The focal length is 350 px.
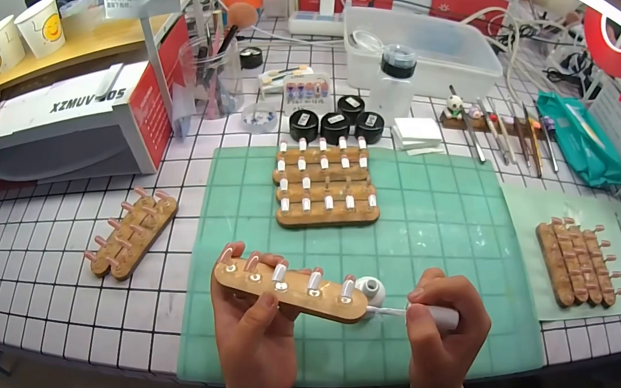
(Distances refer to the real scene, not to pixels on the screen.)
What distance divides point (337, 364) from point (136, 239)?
0.259 meters

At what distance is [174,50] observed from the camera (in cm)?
45.5

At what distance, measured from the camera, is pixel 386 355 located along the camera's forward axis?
309mm

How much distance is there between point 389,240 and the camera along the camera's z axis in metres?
0.386

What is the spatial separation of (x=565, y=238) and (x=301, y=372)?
358 mm

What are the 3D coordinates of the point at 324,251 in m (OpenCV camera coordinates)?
(0.015, 0.062, 0.375)

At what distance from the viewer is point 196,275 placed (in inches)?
13.98

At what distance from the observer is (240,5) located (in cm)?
40.9

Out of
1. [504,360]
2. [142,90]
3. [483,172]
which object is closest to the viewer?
[504,360]

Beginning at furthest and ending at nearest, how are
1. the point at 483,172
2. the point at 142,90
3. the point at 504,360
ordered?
the point at 483,172 > the point at 142,90 > the point at 504,360

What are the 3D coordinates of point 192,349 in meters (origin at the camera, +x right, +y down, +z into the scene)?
(-0.118, 0.147, 0.307)

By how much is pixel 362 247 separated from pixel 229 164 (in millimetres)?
200

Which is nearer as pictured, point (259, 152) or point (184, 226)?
point (184, 226)

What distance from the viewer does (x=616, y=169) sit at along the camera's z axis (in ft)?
1.367

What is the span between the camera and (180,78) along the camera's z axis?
0.470 metres

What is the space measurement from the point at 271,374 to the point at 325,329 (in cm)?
8.6

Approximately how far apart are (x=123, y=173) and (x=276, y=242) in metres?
0.246

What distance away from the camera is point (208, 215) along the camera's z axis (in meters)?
0.401

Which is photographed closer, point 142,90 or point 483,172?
point 142,90

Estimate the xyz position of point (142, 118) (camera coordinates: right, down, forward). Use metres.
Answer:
(-0.198, -0.098, 0.382)

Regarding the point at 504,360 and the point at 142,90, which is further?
the point at 142,90

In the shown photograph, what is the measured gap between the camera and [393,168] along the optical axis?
45.2 cm

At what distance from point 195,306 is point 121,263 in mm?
104
